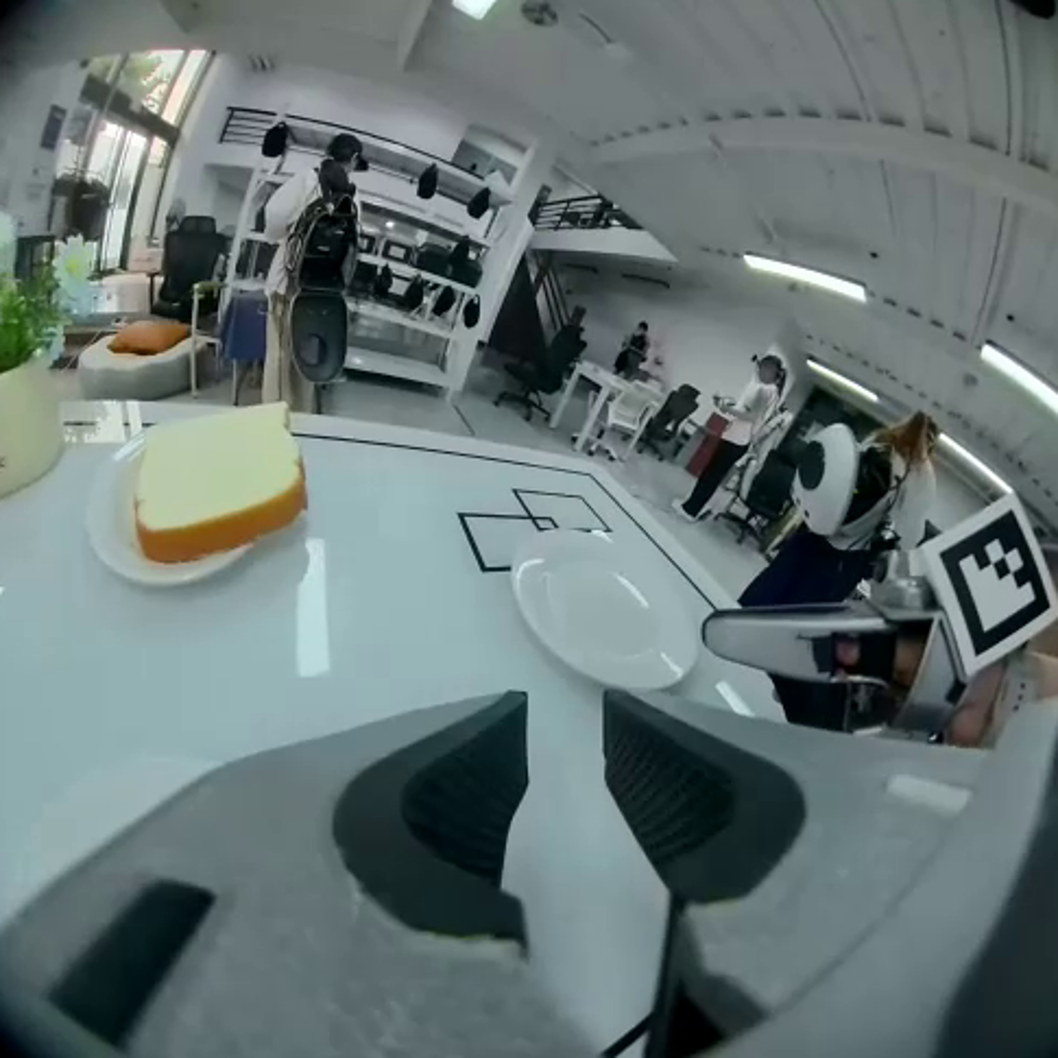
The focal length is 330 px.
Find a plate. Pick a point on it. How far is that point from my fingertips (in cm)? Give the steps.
Where the fingertips would meet: pixel (586, 680), depth ≈ 11.0 cm
Plate: pixel (592, 603), depth ≈ 23.9 cm
Ahead = object depth - fingertip depth = 23.9 - 11.0 = 12.9 cm
Right of the fingertips ≈ 1.3 cm
Down from the fingertips ≈ 0.1 cm
Straight-line distance = sqrt(ahead^2 + right^2 + down^2) = sqrt(12.9^2 + 1.3^2 + 0.1^2) = 13.0 cm
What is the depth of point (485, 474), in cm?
33.6
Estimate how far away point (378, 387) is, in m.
2.494
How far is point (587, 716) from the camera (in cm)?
16.4
